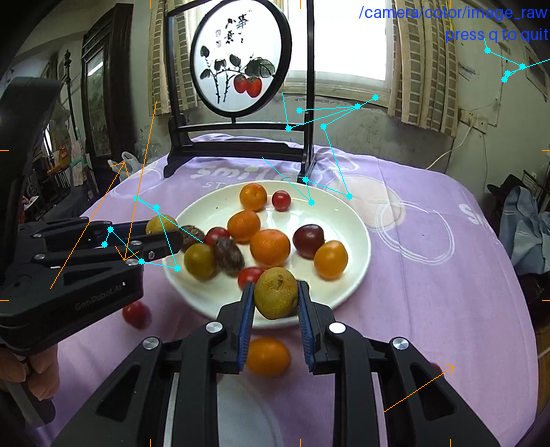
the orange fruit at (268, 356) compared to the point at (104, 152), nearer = The orange fruit at (268, 356).
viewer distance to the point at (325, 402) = 13.5 centimeters.
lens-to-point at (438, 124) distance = 59.3 centimeters.
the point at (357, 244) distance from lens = 24.8 centimeters.
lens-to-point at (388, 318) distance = 19.1 centimeters.
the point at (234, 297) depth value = 21.2 centimeters.
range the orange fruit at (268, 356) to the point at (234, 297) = 8.0 centimeters.
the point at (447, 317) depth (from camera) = 17.4 centimeters.
